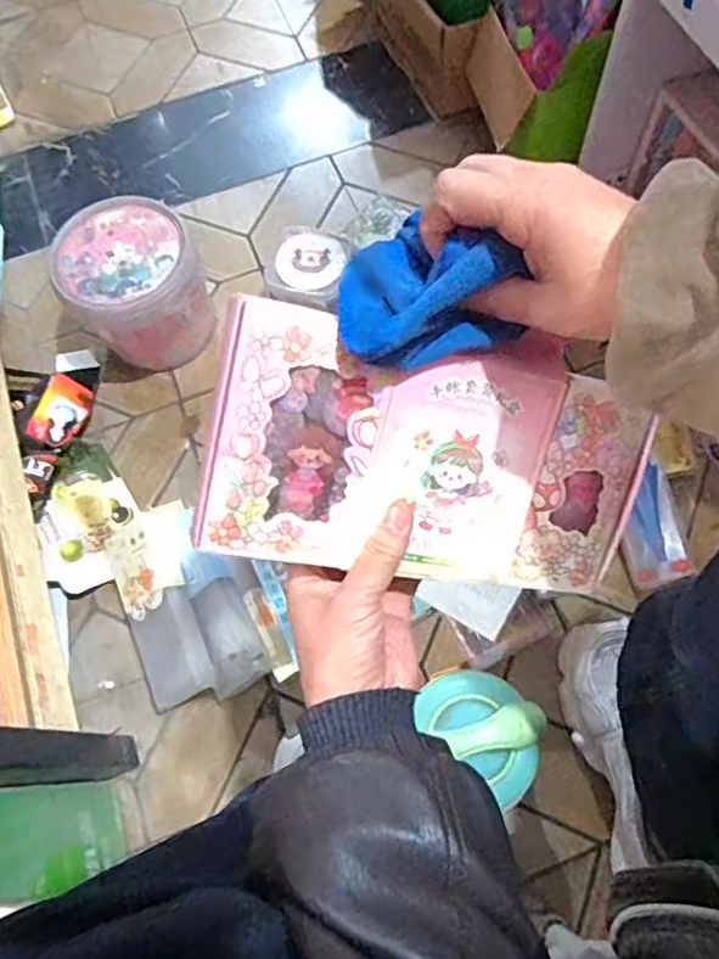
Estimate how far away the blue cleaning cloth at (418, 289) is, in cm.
32.7
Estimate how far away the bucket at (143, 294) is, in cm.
78.8
